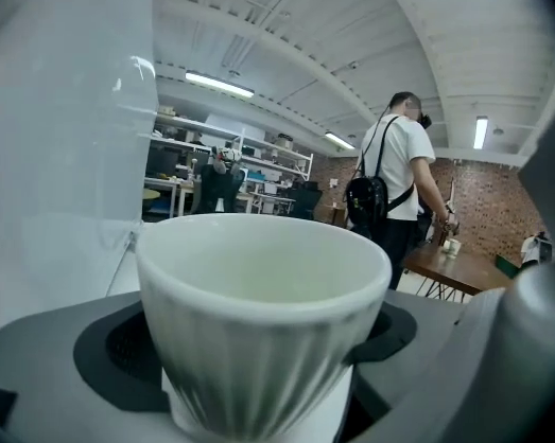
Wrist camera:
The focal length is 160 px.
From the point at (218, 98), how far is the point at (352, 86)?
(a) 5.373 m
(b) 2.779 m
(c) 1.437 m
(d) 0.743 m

b

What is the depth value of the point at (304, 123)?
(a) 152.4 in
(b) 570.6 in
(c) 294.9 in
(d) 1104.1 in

a

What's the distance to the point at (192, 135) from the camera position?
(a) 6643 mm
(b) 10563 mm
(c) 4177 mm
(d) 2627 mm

d

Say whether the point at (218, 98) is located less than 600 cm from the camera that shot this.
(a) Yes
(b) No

a

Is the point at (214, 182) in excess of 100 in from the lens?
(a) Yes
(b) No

b

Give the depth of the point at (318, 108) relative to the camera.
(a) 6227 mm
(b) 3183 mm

b

